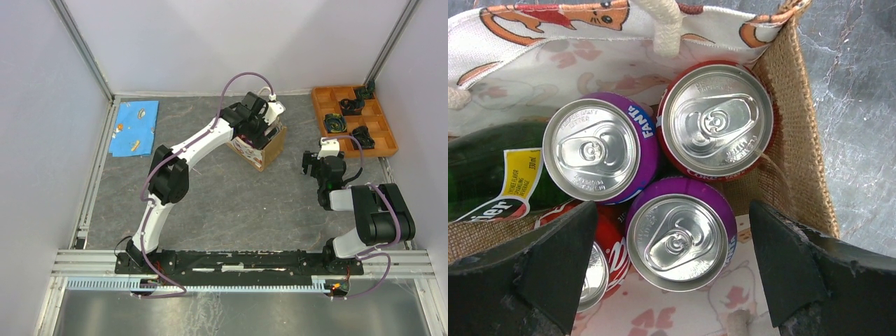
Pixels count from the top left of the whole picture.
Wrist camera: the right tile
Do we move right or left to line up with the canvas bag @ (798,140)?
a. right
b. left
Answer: a
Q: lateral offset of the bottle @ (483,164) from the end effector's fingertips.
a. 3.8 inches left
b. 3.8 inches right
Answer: a
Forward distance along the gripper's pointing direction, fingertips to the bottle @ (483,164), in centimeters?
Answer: 1.0 centimeters
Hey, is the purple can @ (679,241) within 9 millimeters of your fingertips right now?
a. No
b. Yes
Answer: a
